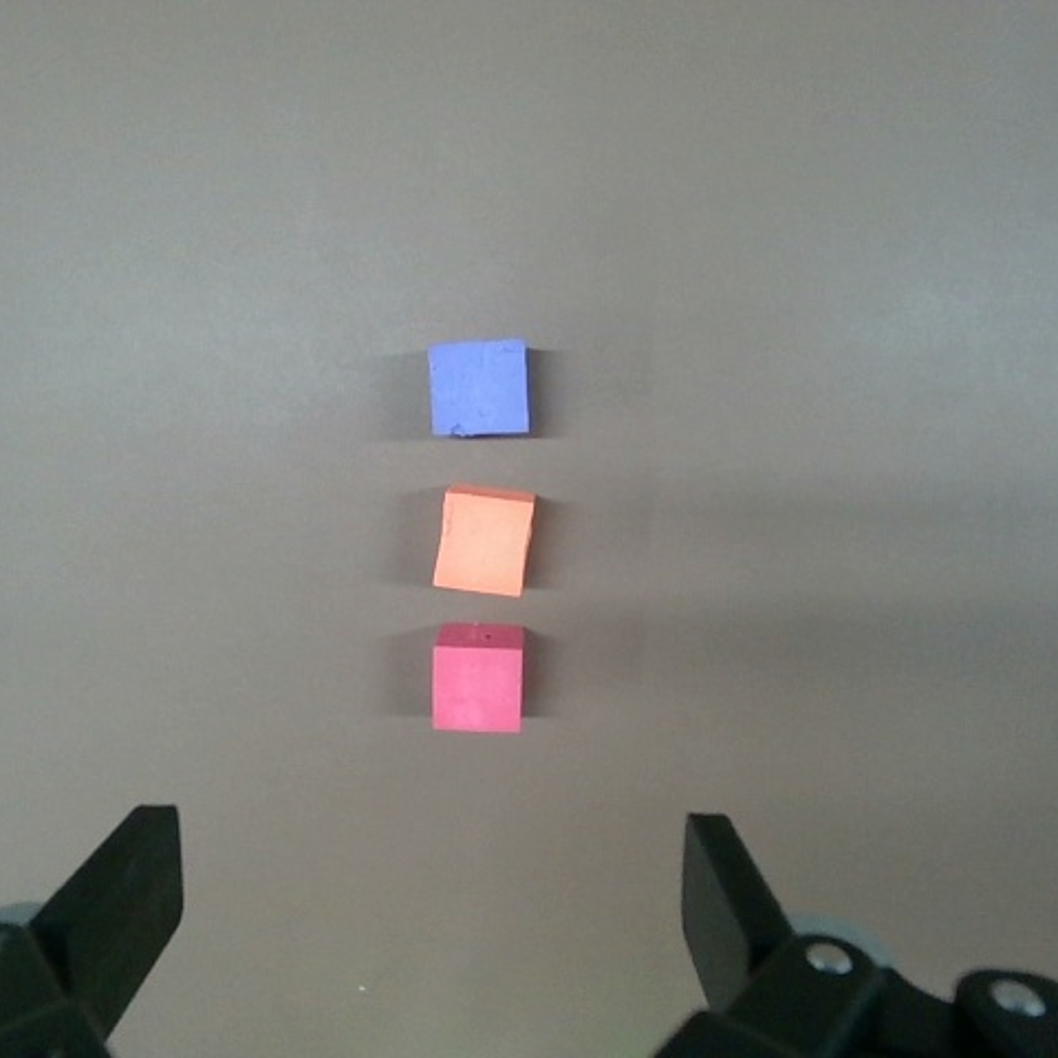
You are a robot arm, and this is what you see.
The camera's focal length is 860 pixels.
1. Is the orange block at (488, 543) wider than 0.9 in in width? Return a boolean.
True
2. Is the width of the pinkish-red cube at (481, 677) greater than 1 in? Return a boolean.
True
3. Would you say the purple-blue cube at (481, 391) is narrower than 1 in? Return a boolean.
False
